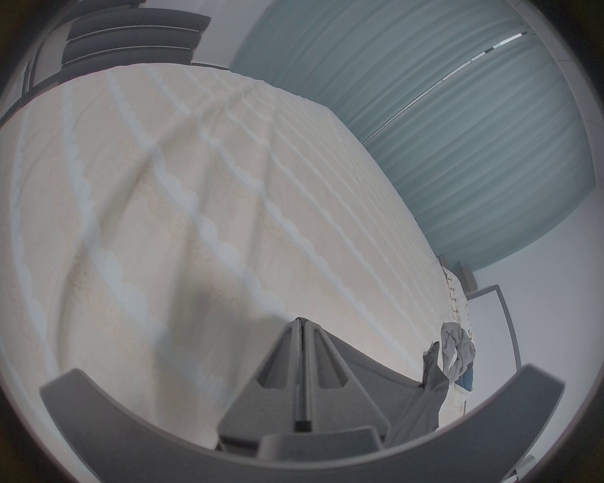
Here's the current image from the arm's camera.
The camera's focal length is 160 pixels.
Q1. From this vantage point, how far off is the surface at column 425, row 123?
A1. Relative to the camera, the surface at column 425, row 123 sits at a depth of 0.839 meters.

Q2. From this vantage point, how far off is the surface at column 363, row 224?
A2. Relative to the camera, the surface at column 363, row 224 sits at a depth of 0.320 meters.

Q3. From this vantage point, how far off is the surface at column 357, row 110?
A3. Relative to the camera, the surface at column 357, row 110 sits at a depth of 1.007 meters.

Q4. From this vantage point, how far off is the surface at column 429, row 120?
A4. Relative to the camera, the surface at column 429, row 120 sits at a depth of 0.810 meters.

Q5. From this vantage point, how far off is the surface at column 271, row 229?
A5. Relative to the camera, the surface at column 271, row 229 sits at a depth of 0.165 meters.

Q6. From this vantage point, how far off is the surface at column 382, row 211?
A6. Relative to the camera, the surface at column 382, row 211 sits at a depth of 0.450 meters.

